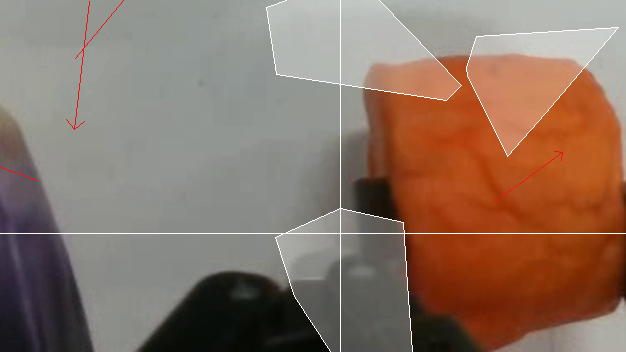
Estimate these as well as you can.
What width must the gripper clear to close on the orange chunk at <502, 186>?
Width-wise, the orange chunk at <502, 186> comes in at 38 mm.
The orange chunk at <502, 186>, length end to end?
The true length of the orange chunk at <502, 186>, not its pixel size, is 54 mm.
